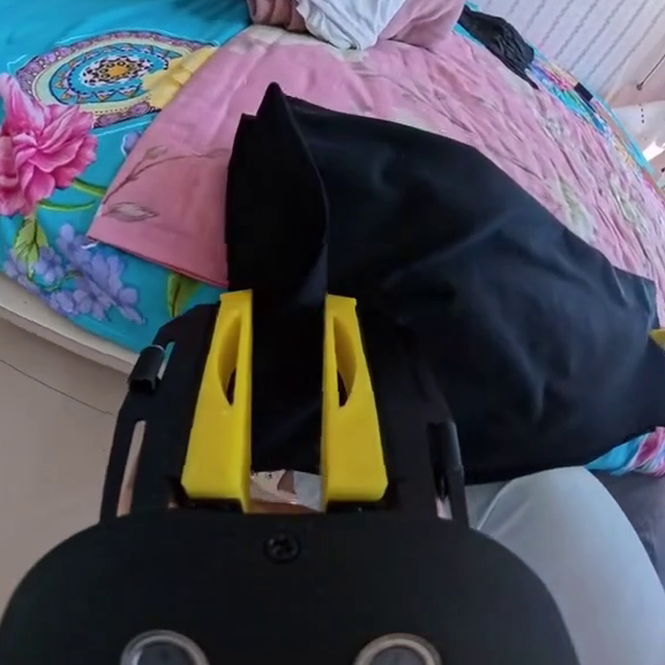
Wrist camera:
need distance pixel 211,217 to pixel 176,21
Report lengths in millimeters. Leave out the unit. 342
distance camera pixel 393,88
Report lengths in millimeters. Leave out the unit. 286
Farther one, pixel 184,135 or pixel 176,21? pixel 176,21
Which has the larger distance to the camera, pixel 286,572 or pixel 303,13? pixel 303,13
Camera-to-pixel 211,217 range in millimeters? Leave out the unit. 180
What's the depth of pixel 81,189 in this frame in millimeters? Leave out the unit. 158
